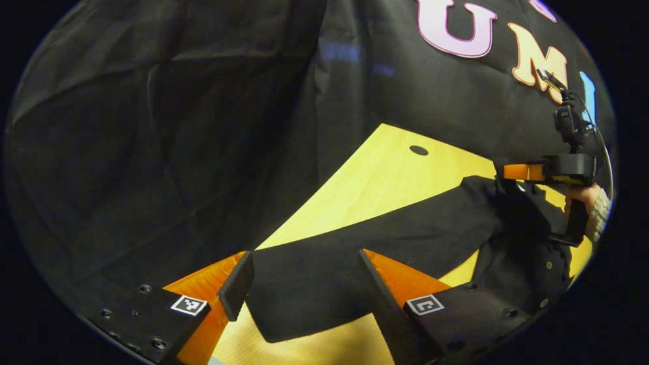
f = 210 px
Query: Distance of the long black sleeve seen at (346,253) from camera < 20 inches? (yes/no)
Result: Yes.
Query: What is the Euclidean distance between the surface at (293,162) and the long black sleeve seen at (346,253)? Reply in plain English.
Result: From the surface at (293,162) to the long black sleeve seen at (346,253) it is 24.6 inches.
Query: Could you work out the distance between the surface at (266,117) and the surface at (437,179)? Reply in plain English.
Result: Between the surface at (266,117) and the surface at (437,179), the distance is 18.1 inches.
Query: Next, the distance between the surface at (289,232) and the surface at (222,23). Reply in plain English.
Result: The vector from the surface at (289,232) to the surface at (222,23) has a length of 17.5 inches.
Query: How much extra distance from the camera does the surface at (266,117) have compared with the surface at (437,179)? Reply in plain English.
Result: Along the depth axis, the surface at (266,117) lies beyond the surface at (437,179) by 6.2 inches.
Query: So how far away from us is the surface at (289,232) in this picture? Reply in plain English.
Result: In camera coordinates, the surface at (289,232) has a depth of 9.5 inches.
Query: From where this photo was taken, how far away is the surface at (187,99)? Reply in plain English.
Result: The image puts the surface at (187,99) at a depth of 10.9 inches.
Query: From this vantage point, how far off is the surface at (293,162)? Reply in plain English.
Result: The surface at (293,162) lies at roughly 31.5 inches from the camera.
